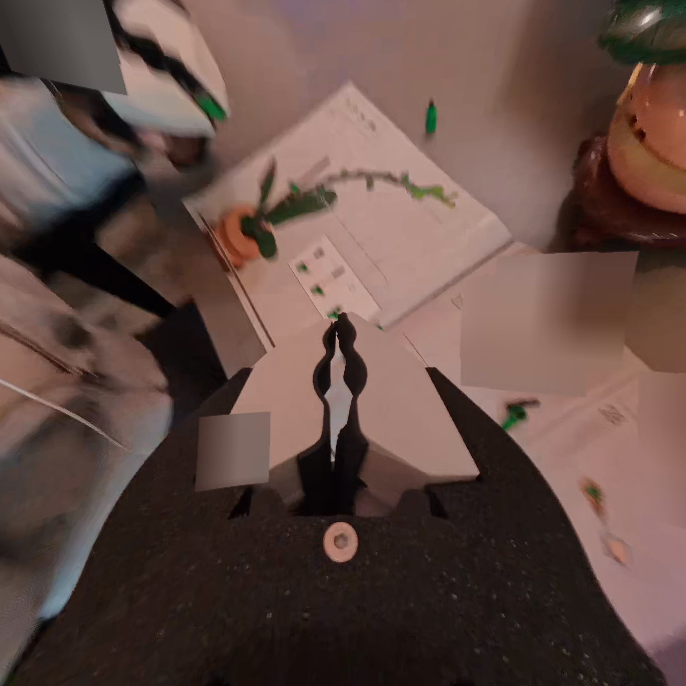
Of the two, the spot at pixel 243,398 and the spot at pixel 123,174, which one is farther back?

The spot at pixel 123,174

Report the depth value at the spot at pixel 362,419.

76mm

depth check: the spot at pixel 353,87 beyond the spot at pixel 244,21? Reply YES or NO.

NO

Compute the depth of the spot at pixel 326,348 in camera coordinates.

105mm

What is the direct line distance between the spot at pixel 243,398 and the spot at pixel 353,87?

283mm

